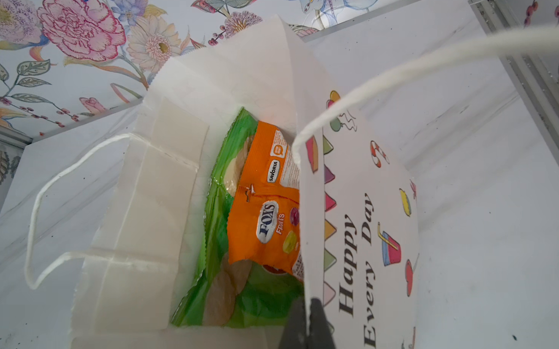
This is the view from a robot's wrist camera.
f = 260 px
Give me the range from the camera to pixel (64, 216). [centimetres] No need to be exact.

Roughly 60 cm from the viewpoint.

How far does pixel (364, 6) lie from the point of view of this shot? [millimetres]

I'd estimate 492 mm.

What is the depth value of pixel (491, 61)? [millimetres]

350 mm, roughly.

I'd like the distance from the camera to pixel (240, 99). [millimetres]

232 mm, roughly.

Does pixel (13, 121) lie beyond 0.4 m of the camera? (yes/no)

yes

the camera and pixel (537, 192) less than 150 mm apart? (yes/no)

no

